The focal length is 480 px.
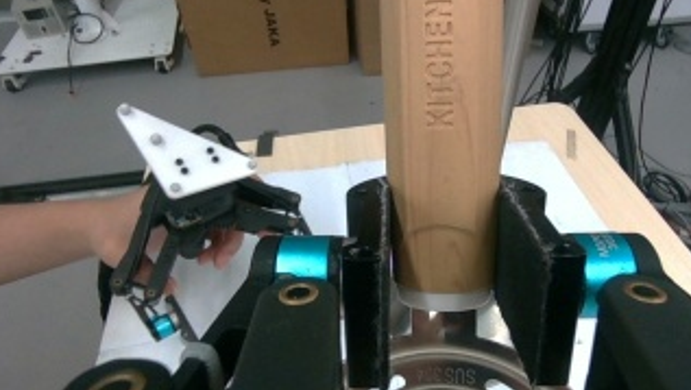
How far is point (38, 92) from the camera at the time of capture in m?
1.998

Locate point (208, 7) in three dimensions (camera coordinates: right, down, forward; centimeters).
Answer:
(-50.2, -69.3, 180.9)

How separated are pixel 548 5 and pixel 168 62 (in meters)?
1.655

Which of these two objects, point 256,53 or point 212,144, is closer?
point 212,144

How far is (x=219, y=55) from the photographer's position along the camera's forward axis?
194.1 centimetres

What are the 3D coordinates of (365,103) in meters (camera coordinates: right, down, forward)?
(0.079, -0.349, 1.815)

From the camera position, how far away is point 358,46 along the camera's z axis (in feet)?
6.509

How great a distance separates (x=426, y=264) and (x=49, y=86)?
231.7cm

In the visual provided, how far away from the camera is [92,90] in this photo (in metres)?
1.984

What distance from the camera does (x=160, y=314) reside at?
329 millimetres

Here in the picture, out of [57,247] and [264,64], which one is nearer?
[57,247]

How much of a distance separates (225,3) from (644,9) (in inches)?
54.79

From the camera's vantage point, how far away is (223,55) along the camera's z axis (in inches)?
76.53

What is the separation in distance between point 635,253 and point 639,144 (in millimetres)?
1772

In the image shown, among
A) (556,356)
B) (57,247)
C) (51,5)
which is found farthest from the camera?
(51,5)

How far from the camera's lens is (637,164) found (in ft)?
4.347

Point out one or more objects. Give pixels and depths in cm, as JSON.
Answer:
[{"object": "wooden handle", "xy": [443, 103], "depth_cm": 9.4}]

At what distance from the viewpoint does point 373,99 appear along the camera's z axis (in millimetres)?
1828
